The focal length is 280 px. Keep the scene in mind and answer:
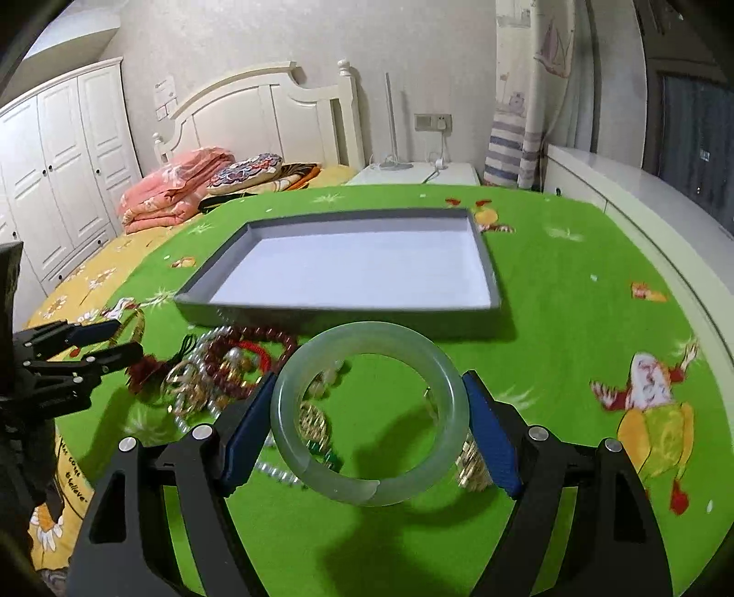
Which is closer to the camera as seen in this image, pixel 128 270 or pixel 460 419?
pixel 460 419

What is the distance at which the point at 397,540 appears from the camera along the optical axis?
0.106 metres

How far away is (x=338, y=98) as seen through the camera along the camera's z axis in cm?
108.8

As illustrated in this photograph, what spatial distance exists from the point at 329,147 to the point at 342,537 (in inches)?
59.01

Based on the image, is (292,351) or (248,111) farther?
(248,111)

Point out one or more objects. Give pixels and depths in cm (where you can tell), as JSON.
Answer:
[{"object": "green cloth", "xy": [573, 299], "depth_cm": 21.5}, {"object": "grey tray", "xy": [339, 312], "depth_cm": 20.0}, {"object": "jade bangle", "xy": [369, 420]}]

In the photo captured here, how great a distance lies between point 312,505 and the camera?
125 mm

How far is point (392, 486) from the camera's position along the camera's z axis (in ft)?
0.269

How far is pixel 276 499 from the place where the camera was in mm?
128

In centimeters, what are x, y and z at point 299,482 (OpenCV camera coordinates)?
(-4.0, 10.2, 13.5)

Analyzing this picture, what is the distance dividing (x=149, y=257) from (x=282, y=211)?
276 millimetres

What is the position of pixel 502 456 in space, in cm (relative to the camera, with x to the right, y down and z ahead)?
(3.9, 4.5, 6.7)

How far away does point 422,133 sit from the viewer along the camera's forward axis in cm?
116.3

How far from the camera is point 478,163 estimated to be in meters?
1.180

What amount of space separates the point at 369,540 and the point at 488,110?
1452mm

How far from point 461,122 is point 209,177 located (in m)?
1.323

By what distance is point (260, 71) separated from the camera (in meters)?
1.024

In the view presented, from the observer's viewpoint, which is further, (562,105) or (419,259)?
(562,105)
